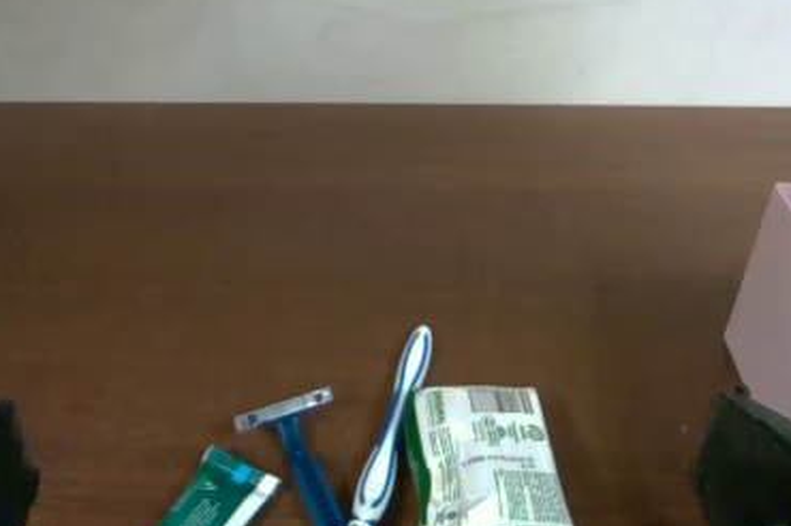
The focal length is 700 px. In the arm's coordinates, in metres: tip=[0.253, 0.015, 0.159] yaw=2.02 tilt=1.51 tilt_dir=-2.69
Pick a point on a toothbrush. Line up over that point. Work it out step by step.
Toothbrush: pixel (379, 471)
Spot straight below the gripper: below the image
Offset right in the image ≈ 0.002 m
Offset up in the image ≈ 0.121 m
Image right, in the arm's axes = (cos(yaw), sin(yaw)) = (cos(2.02), sin(2.02)) = (-0.434, 0.901)
Image up, in the arm's axes = (-sin(yaw), cos(yaw)) = (-0.901, -0.434)
Move = offset right * image right + offset up * image up = 0.002 * (-0.434, 0.901) + 0.121 * (-0.901, -0.434) = (-0.110, -0.051) m
Target = tip + move = (0.253, 0.015) + (-0.110, -0.051) = (0.143, -0.036) m
Length of the move = sqrt((-0.110)^2 + (-0.051)^2) = 0.121 m
Lined up before moving (within 0.02 m)? 0.121 >= 0.02, so no
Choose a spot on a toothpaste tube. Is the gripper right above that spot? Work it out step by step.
Toothpaste tube: pixel (223, 499)
Spot straight below the gripper: below the image
Offset right in the image ≈ -0.059 m
Offset up in the image ≈ 0.110 m
Image right, in the arm's axes = (cos(yaw), sin(yaw)) = (cos(2.02), sin(2.02)) = (-0.434, 0.901)
Image up, in the arm's axes = (-sin(yaw), cos(yaw)) = (-0.901, -0.434)
Move = offset right * image right + offset up * image up = -0.059 * (-0.434, 0.901) + 0.110 * (-0.901, -0.434) = (-0.074, -0.101) m
Target = tip + move = (0.253, 0.015) + (-0.074, -0.101) = (0.179, -0.086) m
Length of the move = sqrt((-0.074)^2 + (-0.101)^2) = 0.125 m
Lined up (within 0.02 m)? 0.125 >= 0.02, so no
